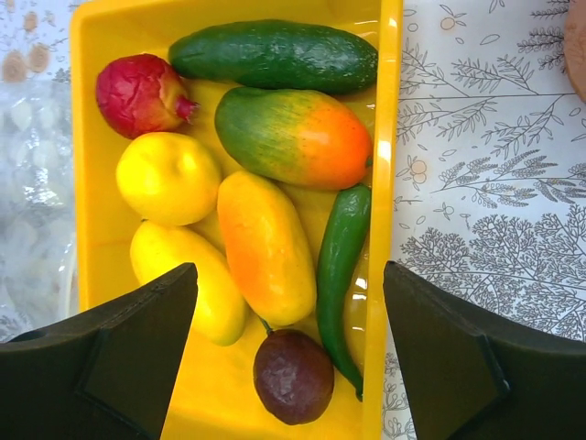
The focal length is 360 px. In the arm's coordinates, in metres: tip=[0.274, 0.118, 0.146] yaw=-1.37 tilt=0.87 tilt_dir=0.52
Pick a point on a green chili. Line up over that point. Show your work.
Green chili: at (339, 258)
Where the gripper would land: (344, 244)
Offset right in the picture ≈ -0.004 m
Offset up in the picture ≈ -0.010 m
Picture right, in the arm's axes = (cos(yaw), sin(yaw)) = (cos(-1.37), sin(-1.37)) = (0.199, -0.980)
Picture up, in the arm's axes = (-sin(yaw), cos(yaw)) = (0.980, 0.199)
Move = offset right × picture right + offset up × picture up = -0.004 × (0.199, -0.980) + (-0.010) × (0.980, 0.199) = (-0.011, 0.002) m
Goal = tip + move = (0.274, 0.118) + (-0.011, 0.002) = (0.263, 0.120) m
Length of the move = √((-0.011)² + 0.002²) = 0.011 m
Lined up before the move (within 0.02 m)? 0.011 < 0.02, so yes
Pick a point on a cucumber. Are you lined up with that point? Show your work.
Cucumber: at (276, 55)
Where the gripper would land: (344, 244)
Offset right in the picture ≈ -0.044 m
Offset up in the picture ≈ 0.125 m
Picture right, in the arm's axes = (cos(yaw), sin(yaw)) = (cos(-1.37), sin(-1.37)) = (0.199, -0.980)
Picture up, in the arm's axes = (-sin(yaw), cos(yaw)) = (0.980, 0.199)
Move = offset right × picture right + offset up × picture up = -0.044 × (0.199, -0.980) + 0.125 × (0.980, 0.199) = (0.114, 0.068) m
Goal = tip + move = (0.274, 0.118) + (0.114, 0.068) = (0.388, 0.186) m
Length of the move = √(0.114² + 0.068²) = 0.133 m
Lined up (within 0.02 m)? 0.133 ≥ 0.02, so no
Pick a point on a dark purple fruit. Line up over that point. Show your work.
Dark purple fruit: at (293, 376)
Where the gripper would land: (344, 244)
Offset right in the picture ≈ -0.031 m
Offset up in the picture ≈ -0.090 m
Picture right, in the arm's axes = (cos(yaw), sin(yaw)) = (cos(-1.37), sin(-1.37)) = (0.199, -0.980)
Picture up, in the arm's axes = (-sin(yaw), cos(yaw)) = (0.980, 0.199)
Move = offset right × picture right + offset up × picture up = -0.031 × (0.199, -0.980) + (-0.090) × (0.980, 0.199) = (-0.094, 0.012) m
Goal = tip + move = (0.274, 0.118) + (-0.094, 0.012) = (0.180, 0.130) m
Length of the move = √((-0.094)² + 0.012²) = 0.095 m
Lined up before the move (within 0.02 m)? 0.095 ≥ 0.02, so no
